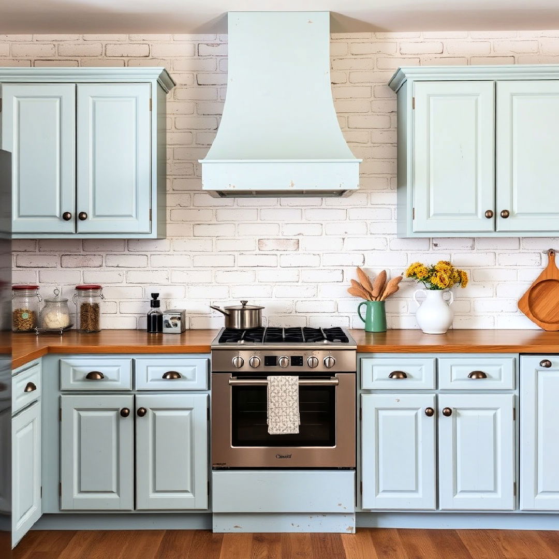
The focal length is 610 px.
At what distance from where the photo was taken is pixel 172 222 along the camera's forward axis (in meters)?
3.55

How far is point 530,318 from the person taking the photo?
3502 mm

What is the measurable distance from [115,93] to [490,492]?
2.74 meters

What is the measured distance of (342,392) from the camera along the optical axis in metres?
2.91

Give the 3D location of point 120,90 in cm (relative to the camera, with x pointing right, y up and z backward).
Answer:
(-82, 98, -319)

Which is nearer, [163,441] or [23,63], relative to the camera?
[163,441]

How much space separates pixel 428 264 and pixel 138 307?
1.70 meters

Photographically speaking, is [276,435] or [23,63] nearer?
[276,435]

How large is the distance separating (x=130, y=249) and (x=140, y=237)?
1.10 feet

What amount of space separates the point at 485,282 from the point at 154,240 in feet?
6.34

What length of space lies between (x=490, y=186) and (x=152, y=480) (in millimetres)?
2252

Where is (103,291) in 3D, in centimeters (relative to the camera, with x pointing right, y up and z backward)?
(-102, -7, -356)

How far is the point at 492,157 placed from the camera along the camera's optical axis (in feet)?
10.5

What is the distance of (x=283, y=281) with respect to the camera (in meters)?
3.56

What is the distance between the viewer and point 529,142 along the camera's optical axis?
10.5ft

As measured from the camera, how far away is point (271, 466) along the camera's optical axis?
291 centimetres

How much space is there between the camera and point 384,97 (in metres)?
3.53

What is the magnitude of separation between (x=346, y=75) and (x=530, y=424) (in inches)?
83.4

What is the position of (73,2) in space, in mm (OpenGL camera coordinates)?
(-1036, 1393, -3086)

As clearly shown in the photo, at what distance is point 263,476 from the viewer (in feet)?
9.54
